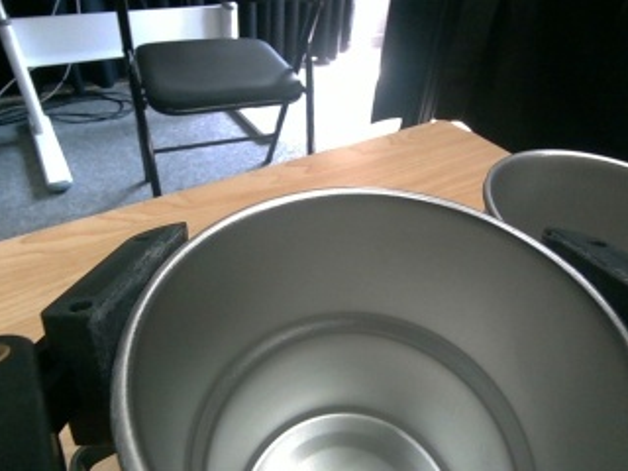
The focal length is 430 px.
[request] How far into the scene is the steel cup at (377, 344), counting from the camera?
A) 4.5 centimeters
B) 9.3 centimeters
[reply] B
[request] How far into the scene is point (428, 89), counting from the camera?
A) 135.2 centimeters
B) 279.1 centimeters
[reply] A
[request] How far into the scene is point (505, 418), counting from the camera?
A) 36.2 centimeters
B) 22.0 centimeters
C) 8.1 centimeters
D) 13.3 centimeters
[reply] C
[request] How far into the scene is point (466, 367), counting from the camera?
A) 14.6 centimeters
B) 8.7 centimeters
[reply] B
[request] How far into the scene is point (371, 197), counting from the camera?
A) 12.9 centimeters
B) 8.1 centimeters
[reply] B
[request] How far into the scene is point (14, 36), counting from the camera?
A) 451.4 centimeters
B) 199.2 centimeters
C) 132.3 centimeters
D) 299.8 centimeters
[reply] C
